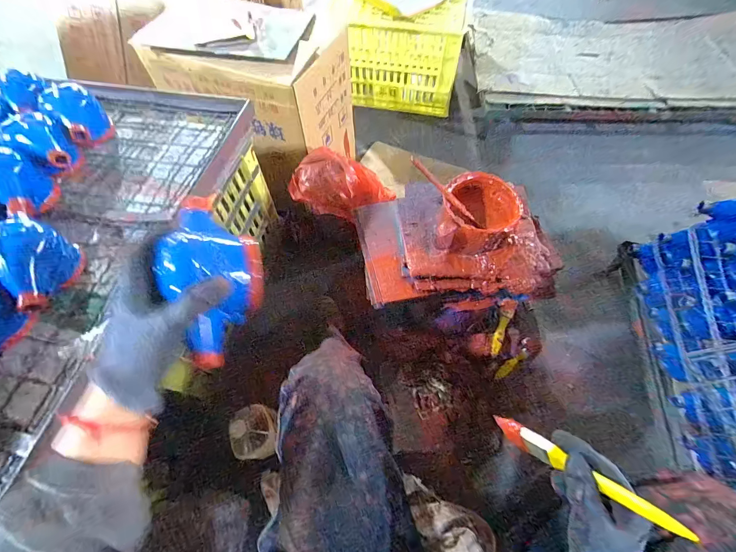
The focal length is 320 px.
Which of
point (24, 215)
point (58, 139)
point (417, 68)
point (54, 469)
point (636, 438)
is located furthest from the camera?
point (417, 68)

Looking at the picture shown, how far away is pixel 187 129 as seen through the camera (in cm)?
62.8

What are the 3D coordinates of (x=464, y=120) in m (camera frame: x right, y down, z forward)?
(0.376, -0.609, 1.270)

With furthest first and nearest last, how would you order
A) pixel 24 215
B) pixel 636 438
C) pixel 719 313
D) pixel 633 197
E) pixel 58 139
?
pixel 633 197 → pixel 636 438 → pixel 719 313 → pixel 58 139 → pixel 24 215

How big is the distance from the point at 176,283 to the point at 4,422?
1.067 feet

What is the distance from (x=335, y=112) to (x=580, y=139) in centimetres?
89.1

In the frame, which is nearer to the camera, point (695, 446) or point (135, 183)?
point (135, 183)

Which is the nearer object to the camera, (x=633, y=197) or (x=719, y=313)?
(x=719, y=313)

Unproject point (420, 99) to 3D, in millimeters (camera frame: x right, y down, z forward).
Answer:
(202, -682, 1257)

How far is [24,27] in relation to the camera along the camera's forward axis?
1660 mm

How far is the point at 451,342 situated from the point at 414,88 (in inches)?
38.20

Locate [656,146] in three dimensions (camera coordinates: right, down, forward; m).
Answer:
(0.822, -0.367, 0.925)

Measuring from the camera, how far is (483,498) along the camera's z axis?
71.4 cm

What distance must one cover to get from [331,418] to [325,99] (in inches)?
31.13

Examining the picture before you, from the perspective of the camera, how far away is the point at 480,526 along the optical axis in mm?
683

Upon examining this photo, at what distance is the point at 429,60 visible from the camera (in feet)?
3.699

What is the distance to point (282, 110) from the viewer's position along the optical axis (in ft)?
2.539

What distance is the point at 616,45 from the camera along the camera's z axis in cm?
111.1

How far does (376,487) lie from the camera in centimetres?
38.7

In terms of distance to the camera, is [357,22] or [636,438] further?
[357,22]

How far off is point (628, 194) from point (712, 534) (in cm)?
99.4

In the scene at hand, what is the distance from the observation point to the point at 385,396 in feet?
2.701

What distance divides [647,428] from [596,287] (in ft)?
1.251
